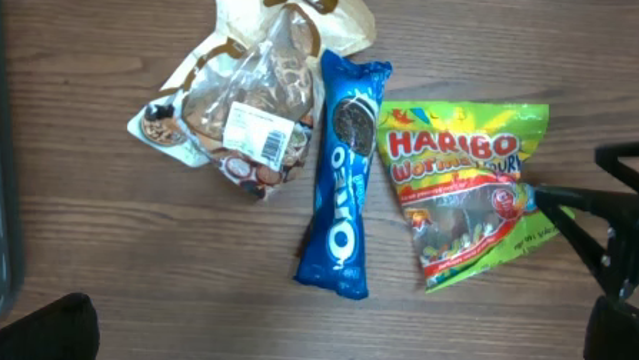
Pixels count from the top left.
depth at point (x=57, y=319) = 8.6 cm
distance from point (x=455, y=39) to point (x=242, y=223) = 24.9 cm
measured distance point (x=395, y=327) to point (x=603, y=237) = 20.0 cm
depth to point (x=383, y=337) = 40.2 cm
